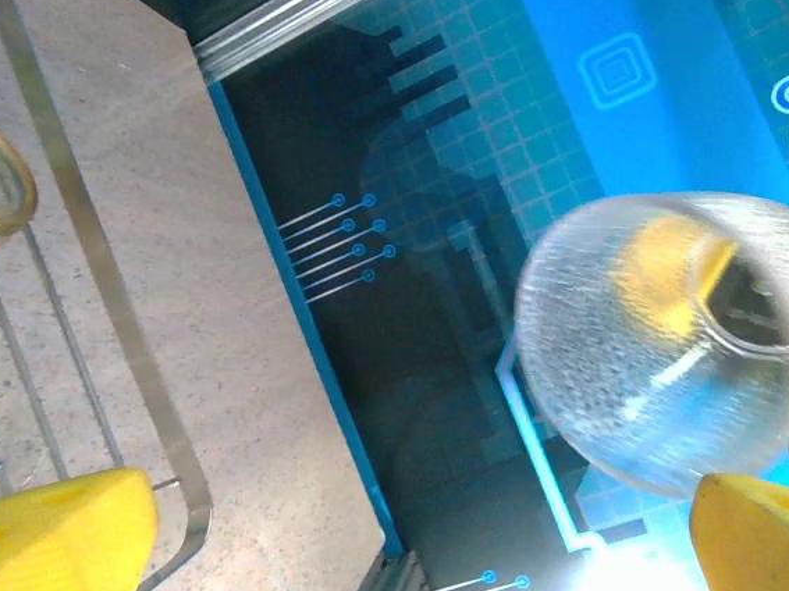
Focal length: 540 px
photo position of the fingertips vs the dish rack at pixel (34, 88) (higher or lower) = lower
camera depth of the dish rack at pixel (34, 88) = 26.0 cm
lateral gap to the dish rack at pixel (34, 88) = left: 19.0 cm
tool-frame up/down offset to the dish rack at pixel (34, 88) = up: 4.7 cm
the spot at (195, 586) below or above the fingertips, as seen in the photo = below
